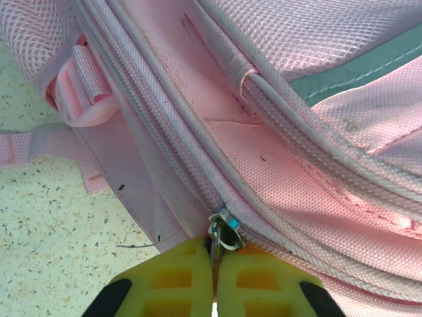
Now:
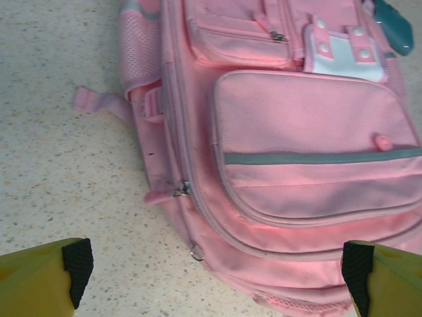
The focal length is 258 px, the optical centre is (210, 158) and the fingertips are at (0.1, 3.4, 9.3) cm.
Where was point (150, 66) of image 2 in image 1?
[56, 33]
